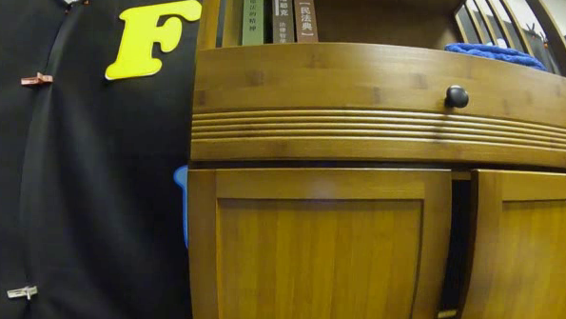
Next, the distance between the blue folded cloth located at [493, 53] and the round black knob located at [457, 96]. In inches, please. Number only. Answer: 8.9
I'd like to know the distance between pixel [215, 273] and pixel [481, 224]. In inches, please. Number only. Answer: 11.3
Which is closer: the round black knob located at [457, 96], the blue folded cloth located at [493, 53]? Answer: round black knob
